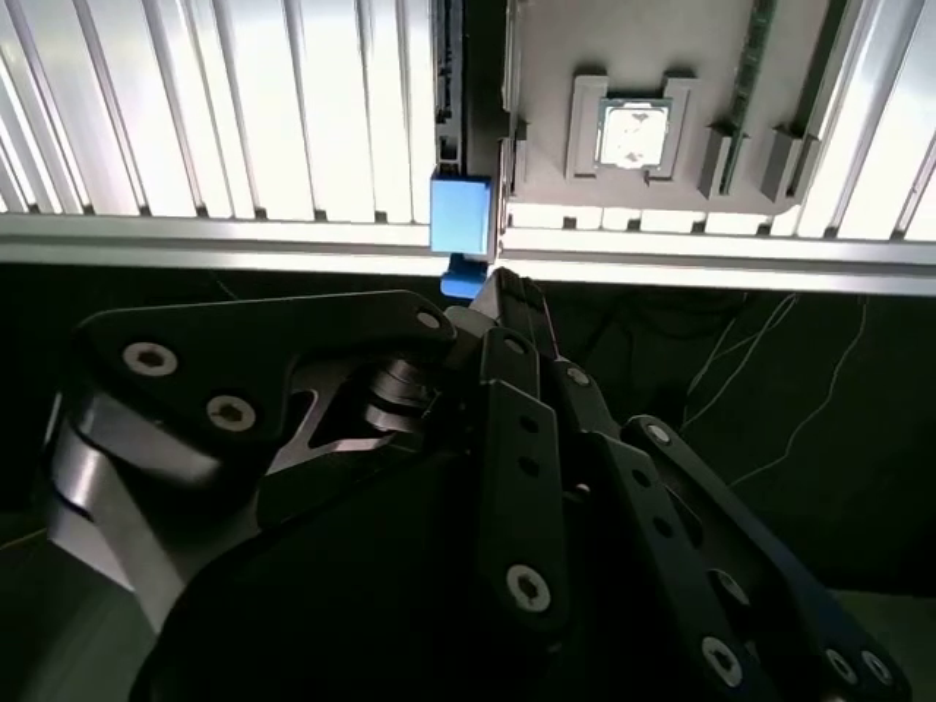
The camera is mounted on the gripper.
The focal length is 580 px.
If this photo were rotated 360 degrees, which side would the processor chip located at x=632, y=130 be on, right or left?
[A] left
[B] right
Answer: [B]
Someone directly behind the camera, looking where it looks, wants to face the processor chip located at x=632, y=130. Should they turn left or right?
[A] left
[B] right
Answer: [B]
